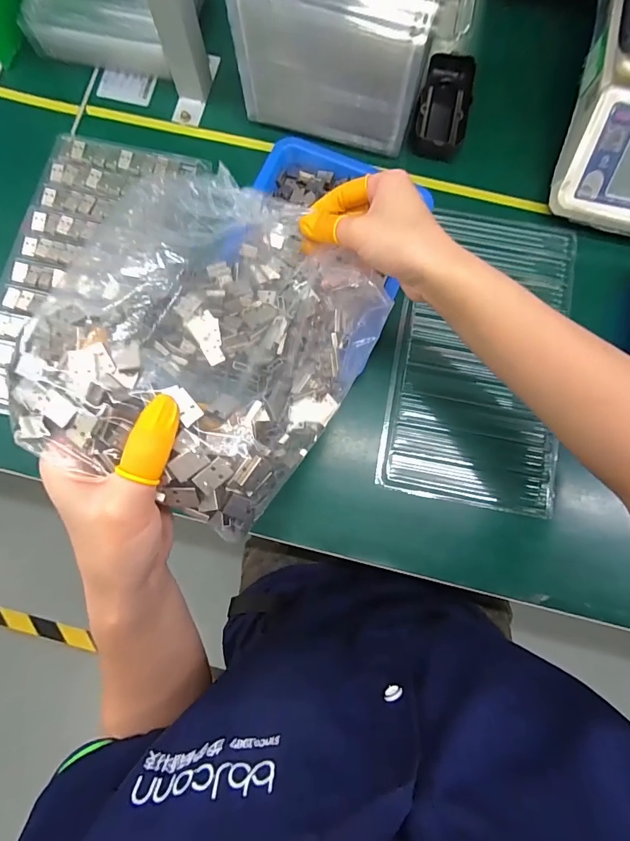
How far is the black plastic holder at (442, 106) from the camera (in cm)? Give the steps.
Endpoints: (453, 54), (432, 159)
Actual size ≈ 11.5 cm
Size in the image = √((453 − 432)² + (159 − 54)²) = 107 px
Focal length ≈ 410 px
Depth = focal length × actual size ÷ size in the image = 410 × 11.5 ÷ 107 = 44.1 cm
